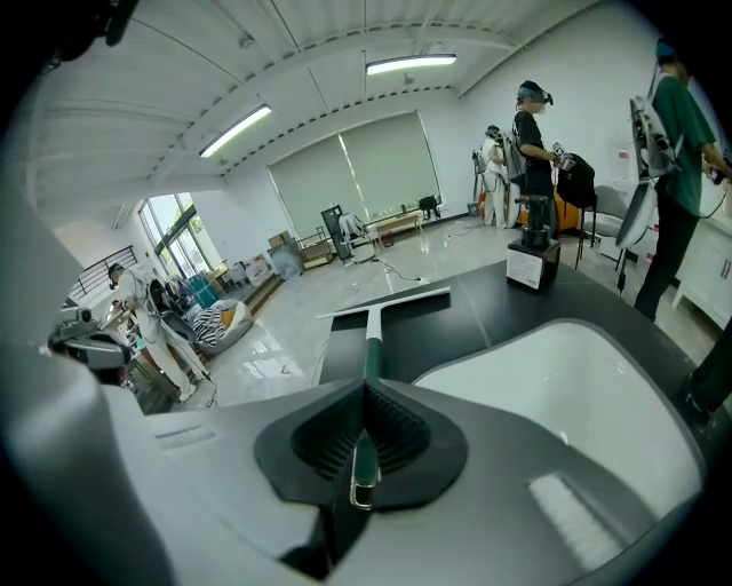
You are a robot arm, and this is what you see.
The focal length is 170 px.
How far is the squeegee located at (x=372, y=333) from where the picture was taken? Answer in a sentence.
From the viewpoint of this photo, the squeegee located at (x=372, y=333) is 22.9 centimeters away.
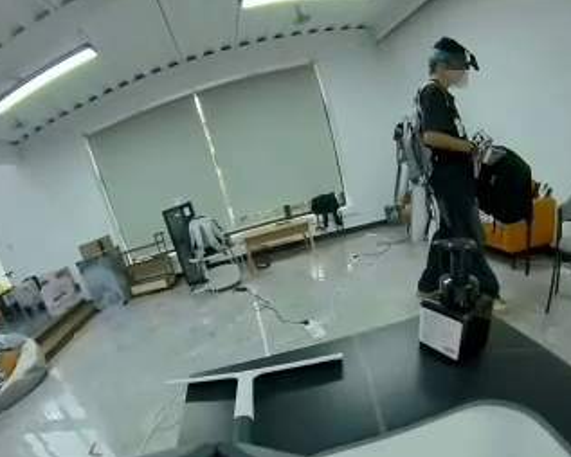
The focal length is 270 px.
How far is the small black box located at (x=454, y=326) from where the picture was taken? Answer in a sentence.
From the viewpoint of this photo, the small black box located at (x=454, y=326) is 29.6 centimeters away.
